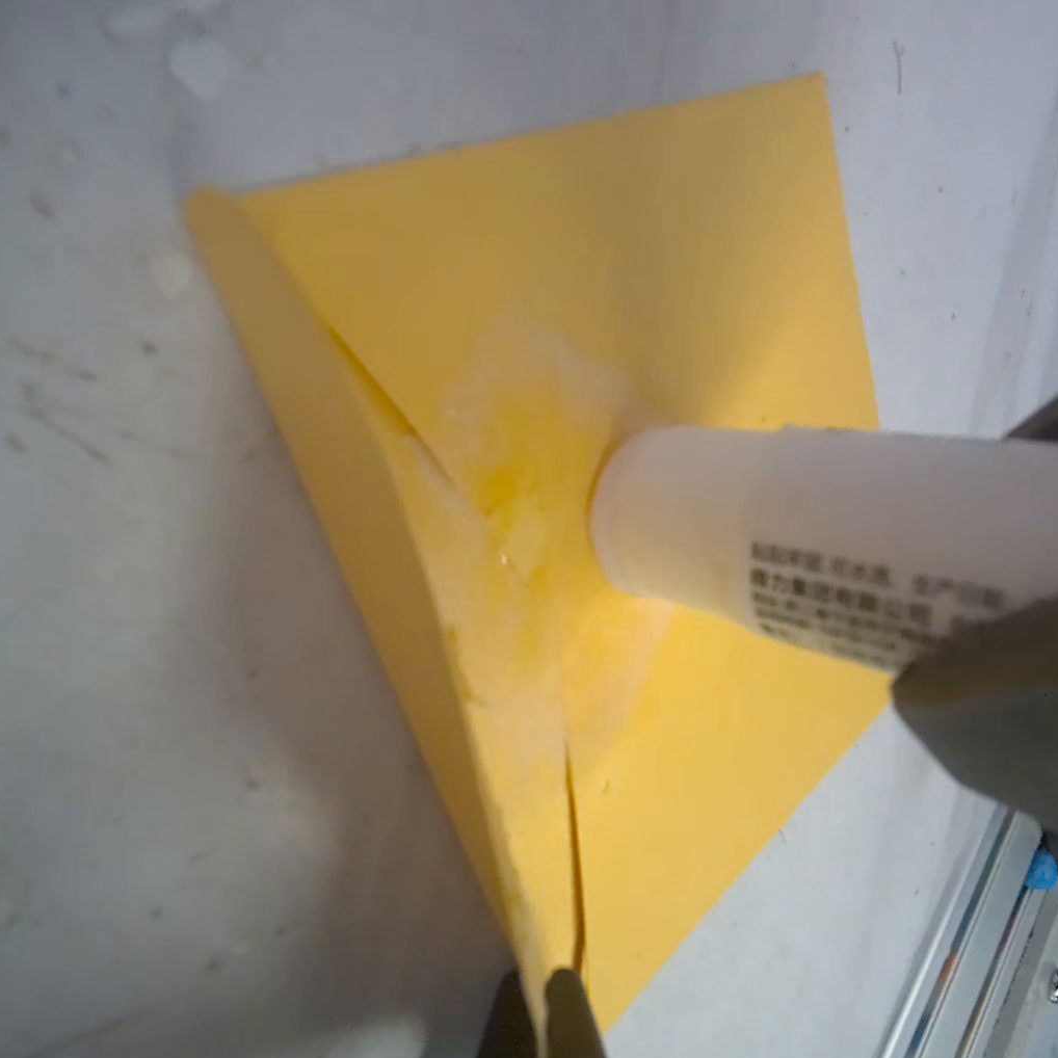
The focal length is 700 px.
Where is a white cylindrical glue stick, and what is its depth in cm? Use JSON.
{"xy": [856, 543], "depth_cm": 7.3}
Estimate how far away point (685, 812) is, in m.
0.114
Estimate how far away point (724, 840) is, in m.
0.121
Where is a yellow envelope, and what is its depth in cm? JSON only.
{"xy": [496, 305], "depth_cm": 8.3}
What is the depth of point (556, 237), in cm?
8.7
